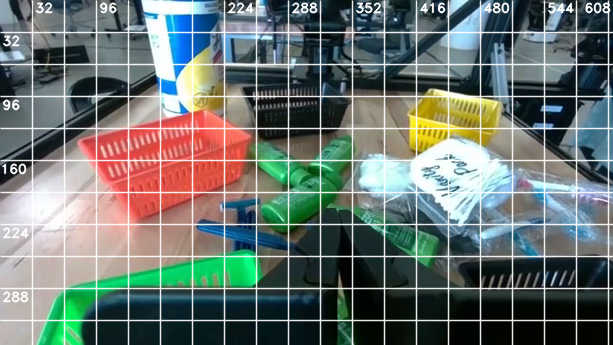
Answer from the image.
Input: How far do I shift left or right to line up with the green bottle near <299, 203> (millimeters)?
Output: Approximately 20 millimeters left.
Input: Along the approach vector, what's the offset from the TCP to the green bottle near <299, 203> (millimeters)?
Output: 187 millimeters forward.
